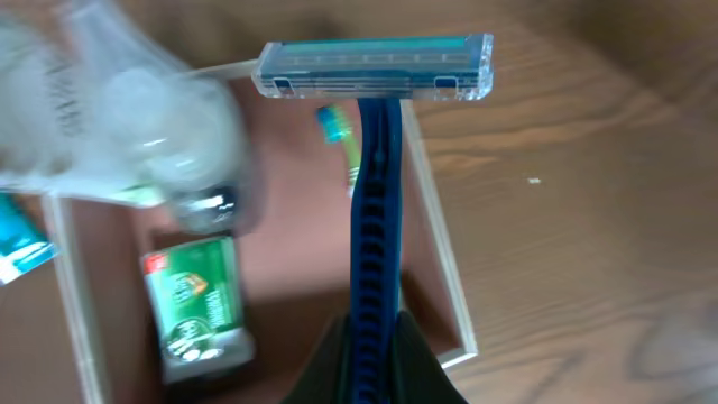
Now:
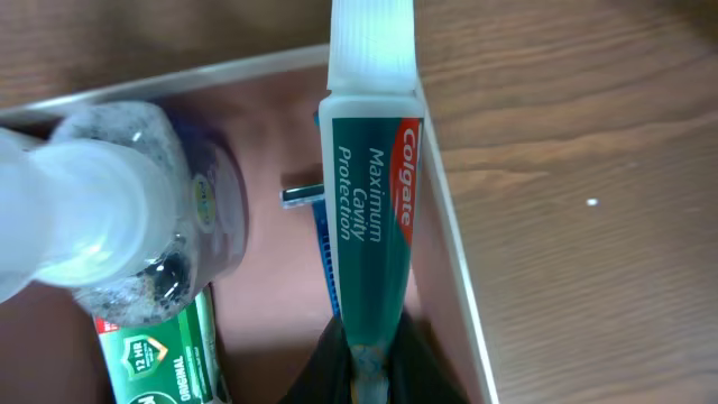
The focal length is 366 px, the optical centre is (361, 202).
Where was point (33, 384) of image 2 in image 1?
[112, 294]
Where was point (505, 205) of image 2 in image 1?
[467, 182]
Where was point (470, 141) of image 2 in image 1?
[438, 133]
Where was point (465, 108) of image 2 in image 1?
[432, 108]
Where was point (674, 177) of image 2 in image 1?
[596, 162]
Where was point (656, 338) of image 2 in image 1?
[593, 289]
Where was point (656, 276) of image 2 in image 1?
[589, 239]
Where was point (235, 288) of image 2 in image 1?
[256, 246]
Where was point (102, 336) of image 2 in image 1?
[149, 275]
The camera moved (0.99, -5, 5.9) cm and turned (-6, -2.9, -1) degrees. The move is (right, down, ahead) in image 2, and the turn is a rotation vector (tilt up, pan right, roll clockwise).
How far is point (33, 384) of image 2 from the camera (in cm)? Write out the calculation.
In image 1: (112, 294)
Lens distortion: small
Corrected for the turn = (112, 294) rotated by (6, 2.9, 1) degrees = (142, 248)
Shift in y = 248 - 384 = -136 px
Pixels from centre = 248 - 202 = 46 px
Depth = (focal length * move down - pixels from centre * move ahead) / shift = (366 * (-5) - 46 * 5.9) / (-136) = (-1830 - 271.4) / (-136) = -2101.4 / (-136) = 15.5 cm
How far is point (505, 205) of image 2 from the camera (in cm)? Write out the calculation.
In image 1: (467, 182)
Lens distortion: small
Corrected for the turn = (467, 182) rotated by (6, 2.9, 1) degrees = (489, 145)
Shift in y = 145 - 205 = -60 px
Pixels from centre = 145 - 202 = -57 px
Depth = (focal length * move down - pixels from centre * move ahead) / shift = (366 * (-5) - (-57) * 5.9) / (-60) = (-1830 - (-336.3)) / (-60) = -1493.7 / (-60) = 24.9 cm
